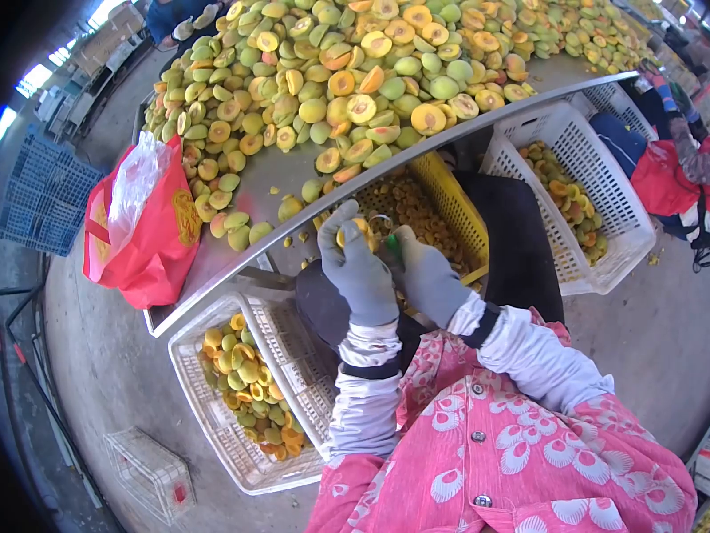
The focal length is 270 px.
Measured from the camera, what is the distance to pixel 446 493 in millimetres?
154

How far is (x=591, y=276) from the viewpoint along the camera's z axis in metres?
0.474

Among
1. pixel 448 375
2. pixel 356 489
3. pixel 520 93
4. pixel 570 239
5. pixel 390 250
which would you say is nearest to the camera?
pixel 356 489

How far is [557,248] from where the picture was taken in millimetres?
599

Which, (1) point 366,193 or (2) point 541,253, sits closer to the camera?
(2) point 541,253

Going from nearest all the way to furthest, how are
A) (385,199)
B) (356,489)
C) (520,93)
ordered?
(356,489), (520,93), (385,199)

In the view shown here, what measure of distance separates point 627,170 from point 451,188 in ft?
1.977

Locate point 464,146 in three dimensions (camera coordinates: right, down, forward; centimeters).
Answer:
(38.0, -43.4, 85.5)

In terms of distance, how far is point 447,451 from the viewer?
21.2 centimetres

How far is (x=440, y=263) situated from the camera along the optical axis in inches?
13.17

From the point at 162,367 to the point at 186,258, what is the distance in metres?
0.990

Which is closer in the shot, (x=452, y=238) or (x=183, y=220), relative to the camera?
(x=183, y=220)

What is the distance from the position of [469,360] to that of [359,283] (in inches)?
9.24

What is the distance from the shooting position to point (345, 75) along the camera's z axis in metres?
0.468

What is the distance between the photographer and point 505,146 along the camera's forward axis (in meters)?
0.594

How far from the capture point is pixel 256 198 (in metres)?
0.582

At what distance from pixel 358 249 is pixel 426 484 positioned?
0.836 feet

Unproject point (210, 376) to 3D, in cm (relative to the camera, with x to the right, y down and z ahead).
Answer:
(-48.0, 34.4, 74.5)

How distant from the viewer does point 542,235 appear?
419 mm

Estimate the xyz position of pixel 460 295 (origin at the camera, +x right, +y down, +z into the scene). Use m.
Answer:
(0.130, 0.036, 0.319)

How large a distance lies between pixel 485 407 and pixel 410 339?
15.4 centimetres

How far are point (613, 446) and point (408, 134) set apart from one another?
1.880 feet

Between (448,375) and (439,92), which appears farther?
(439,92)
